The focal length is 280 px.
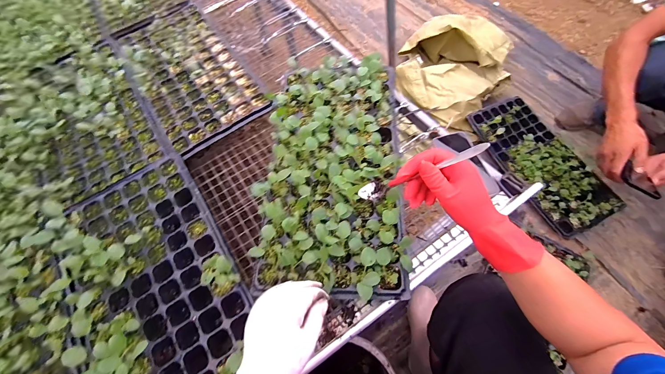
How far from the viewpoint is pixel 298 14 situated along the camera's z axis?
873 millimetres

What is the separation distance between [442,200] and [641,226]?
3.386ft

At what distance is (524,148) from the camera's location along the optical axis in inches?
39.51

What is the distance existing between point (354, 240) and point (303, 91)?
365 millimetres

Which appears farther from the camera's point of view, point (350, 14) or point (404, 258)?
point (350, 14)

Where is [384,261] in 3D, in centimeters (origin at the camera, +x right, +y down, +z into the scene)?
(8.6, 12.2, 46.0)

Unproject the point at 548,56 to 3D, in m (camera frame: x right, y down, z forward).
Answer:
(0.949, -0.574, 1.234)

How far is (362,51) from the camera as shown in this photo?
133.5 cm

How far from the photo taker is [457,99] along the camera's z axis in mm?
1045

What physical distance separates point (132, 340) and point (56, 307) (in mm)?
161

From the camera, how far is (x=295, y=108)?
2.185 ft

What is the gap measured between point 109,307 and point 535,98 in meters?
1.51

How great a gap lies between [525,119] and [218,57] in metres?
1.08

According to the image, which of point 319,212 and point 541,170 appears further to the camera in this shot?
point 541,170

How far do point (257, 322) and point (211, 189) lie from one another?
39.0 centimetres

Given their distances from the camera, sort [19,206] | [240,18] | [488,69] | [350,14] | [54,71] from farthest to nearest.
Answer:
[350,14], [488,69], [240,18], [54,71], [19,206]

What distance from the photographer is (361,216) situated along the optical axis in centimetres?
53.5

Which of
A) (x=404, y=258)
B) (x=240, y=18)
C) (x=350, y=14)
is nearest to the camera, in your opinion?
(x=404, y=258)

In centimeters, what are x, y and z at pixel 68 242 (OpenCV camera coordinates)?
(-49.5, 10.4, 52.7)

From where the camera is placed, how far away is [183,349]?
46.9cm

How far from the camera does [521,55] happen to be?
47.12 inches

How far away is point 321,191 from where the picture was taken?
0.56 metres
